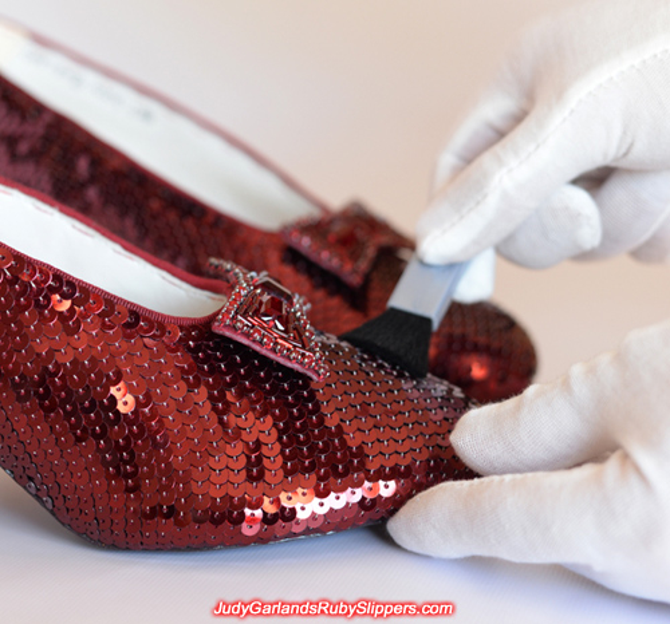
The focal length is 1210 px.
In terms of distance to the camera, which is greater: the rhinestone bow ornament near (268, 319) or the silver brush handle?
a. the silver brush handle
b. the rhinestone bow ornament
a. the silver brush handle
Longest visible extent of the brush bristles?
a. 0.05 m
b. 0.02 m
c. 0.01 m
b. 0.02 m
